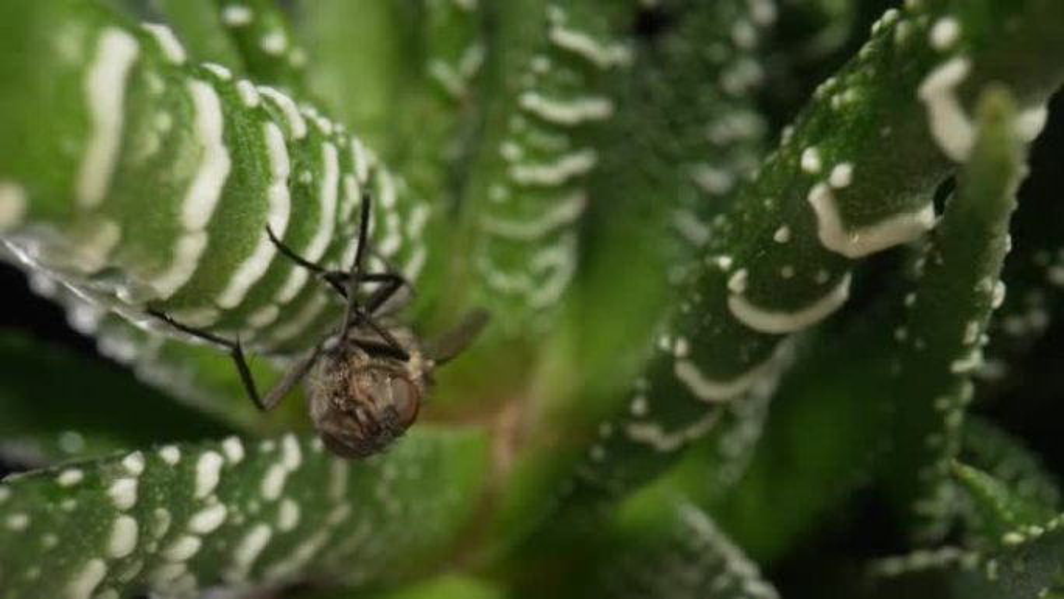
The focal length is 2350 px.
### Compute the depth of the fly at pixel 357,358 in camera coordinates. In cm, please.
6.1 cm

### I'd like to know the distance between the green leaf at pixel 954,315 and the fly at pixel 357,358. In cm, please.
1.5 cm

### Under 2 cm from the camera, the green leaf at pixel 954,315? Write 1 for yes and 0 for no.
0

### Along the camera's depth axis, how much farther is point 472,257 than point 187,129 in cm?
2.0 cm

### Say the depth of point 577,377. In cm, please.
7.6 cm

